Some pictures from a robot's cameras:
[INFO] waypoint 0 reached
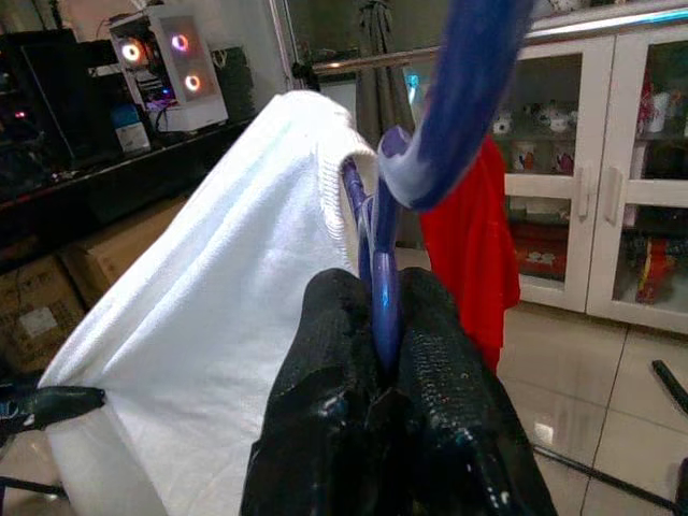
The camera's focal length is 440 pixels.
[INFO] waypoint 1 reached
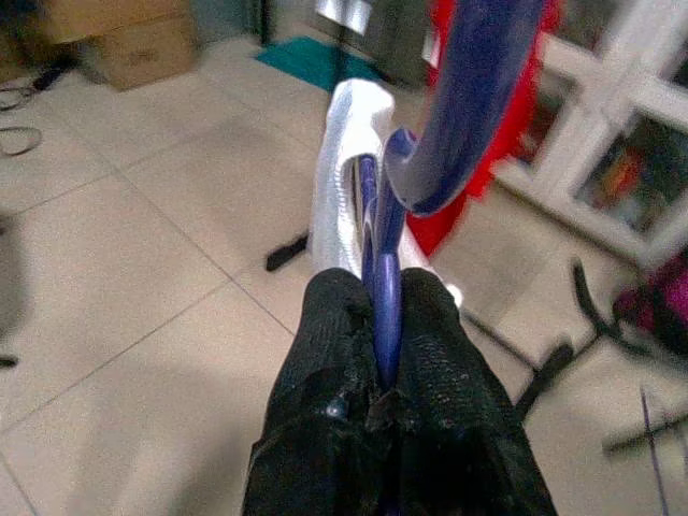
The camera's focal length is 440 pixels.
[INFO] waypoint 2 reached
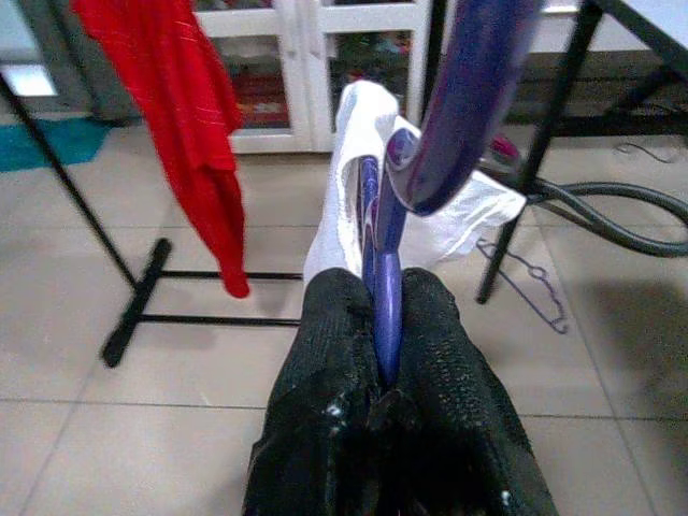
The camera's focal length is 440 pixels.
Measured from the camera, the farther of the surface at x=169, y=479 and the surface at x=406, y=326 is the surface at x=169, y=479.
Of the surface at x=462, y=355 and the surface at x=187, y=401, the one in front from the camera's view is the surface at x=462, y=355.
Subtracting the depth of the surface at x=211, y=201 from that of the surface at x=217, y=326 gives 0.288m.
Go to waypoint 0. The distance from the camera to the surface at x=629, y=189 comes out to 1.023m.
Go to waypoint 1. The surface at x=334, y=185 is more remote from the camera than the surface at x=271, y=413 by 0.067m.
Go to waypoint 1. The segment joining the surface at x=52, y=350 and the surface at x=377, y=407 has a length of 0.986m.
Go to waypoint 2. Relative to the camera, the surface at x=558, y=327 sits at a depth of 0.948m.
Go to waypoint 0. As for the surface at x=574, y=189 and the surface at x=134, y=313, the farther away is the surface at x=574, y=189.
